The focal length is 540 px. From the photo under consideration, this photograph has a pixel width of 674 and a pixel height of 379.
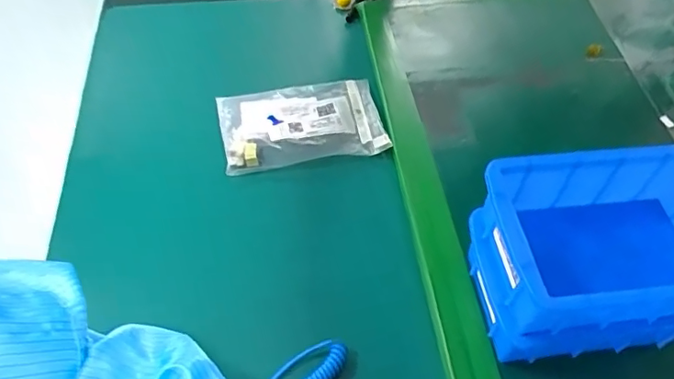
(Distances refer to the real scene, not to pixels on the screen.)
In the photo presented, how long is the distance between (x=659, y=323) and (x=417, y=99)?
273 millimetres

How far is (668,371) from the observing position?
363mm

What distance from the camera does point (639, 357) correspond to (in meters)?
0.36

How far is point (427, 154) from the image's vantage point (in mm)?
463

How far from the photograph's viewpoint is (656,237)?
351mm

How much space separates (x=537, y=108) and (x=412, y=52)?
0.13 metres

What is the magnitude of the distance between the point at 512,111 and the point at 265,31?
29.0cm

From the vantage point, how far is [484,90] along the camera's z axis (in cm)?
50.4

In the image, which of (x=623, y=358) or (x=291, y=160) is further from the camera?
(x=291, y=160)

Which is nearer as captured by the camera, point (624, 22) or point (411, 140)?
point (411, 140)

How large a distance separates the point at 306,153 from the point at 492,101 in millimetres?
188

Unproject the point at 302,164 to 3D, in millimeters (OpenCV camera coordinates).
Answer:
(-30, -22, 466)

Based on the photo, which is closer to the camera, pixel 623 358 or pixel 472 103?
pixel 623 358

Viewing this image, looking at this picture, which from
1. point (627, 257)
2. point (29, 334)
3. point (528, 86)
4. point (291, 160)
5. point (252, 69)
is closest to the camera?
point (29, 334)

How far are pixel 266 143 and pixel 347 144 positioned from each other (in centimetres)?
7.0

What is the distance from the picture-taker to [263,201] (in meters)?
0.80

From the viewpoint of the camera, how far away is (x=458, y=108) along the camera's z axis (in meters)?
0.50

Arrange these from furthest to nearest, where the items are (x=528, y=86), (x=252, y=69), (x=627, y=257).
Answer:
1. (x=252, y=69)
2. (x=528, y=86)
3. (x=627, y=257)

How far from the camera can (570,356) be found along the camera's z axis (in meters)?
0.35

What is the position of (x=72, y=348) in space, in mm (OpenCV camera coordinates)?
(-130, 78, 263)

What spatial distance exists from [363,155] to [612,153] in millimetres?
206

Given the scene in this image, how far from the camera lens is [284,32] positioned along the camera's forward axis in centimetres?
62.2

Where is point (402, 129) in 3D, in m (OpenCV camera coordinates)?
(0.058, -0.053, 0.470)
